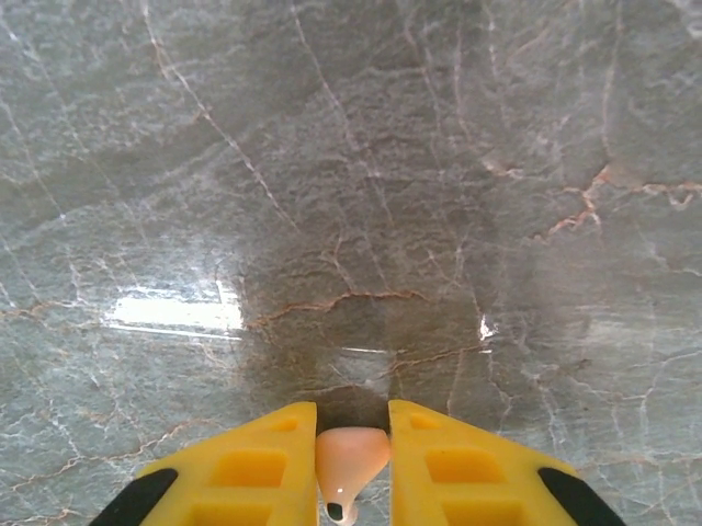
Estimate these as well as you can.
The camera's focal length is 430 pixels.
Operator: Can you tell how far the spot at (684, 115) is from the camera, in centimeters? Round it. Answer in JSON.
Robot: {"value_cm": 6}
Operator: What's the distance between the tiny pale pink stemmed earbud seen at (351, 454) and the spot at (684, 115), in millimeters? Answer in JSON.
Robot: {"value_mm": 84}
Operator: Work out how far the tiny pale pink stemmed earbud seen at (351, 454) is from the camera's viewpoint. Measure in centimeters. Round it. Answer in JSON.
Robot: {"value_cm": 9}
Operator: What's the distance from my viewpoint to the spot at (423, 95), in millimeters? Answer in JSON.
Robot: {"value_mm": 64}
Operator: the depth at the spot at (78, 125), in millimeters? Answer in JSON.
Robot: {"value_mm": 67}
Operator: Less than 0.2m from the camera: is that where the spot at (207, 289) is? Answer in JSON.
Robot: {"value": true}
